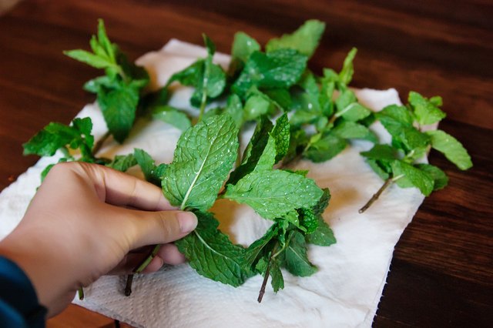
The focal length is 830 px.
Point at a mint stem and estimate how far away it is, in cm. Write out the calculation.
Location: (266, 274)
Edge pixels: (259, 302), (276, 242)
Size in the image = sqrt((276 - 259)^2 + (302 - 242)^2) = 62 px
Actual size ≈ 4.2 cm
Depth = focal length * actual size / size in the image = 830 * 4.2 / 62 = 56.2 cm
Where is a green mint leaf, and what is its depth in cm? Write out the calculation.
Location: (274, 192)
Edge pixels: (226, 191), (321, 193)
Size in the image = sqrt((321 - 226)^2 + (193 - 191)^2) = 95 px
Actual size ≈ 6.3 cm
Depth = focal length * actual size / size in the image = 830 * 6.3 / 95 = 55.0 cm
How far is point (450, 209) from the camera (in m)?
0.63
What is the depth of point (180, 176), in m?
0.56
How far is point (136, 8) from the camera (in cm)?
83.6
